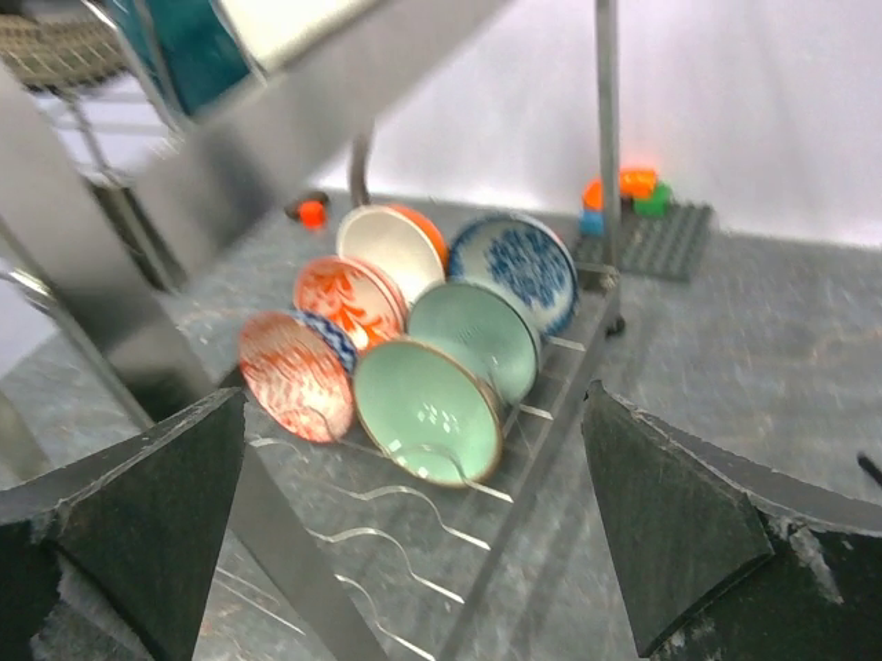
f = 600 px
Question: How far ahead of your fingertips is the red-patterned bowl at pixel (x=290, y=364), counting only the way the gripper faces? Roughly is fine.
Answer: 23 centimetres

Question: In the direction the gripper is pointing, how far off is the blue-patterned bowl at pixel (x=509, y=254)? Roughly is fine.
Answer: 31 centimetres

Question: How far does the hand need to go straight ahead to be even with the pale green bowl at pixel (x=427, y=406)? Roughly is fine.
Answer: 15 centimetres

Question: Looking down from my wrist, is the red-patterned bowl at pixel (x=290, y=364) off to my left? Write 1 for yes and 0 for no.
Answer: 1

